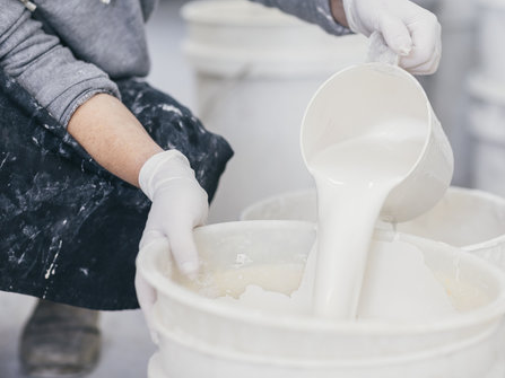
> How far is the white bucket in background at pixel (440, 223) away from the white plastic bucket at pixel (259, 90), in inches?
17.6 in
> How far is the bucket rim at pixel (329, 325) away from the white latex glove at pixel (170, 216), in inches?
9.2 in
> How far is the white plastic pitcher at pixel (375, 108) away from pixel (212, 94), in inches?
24.2 in
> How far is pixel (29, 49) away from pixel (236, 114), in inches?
22.4 in
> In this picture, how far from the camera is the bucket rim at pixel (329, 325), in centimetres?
91.8 cm
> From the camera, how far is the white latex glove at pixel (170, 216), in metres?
1.090 m
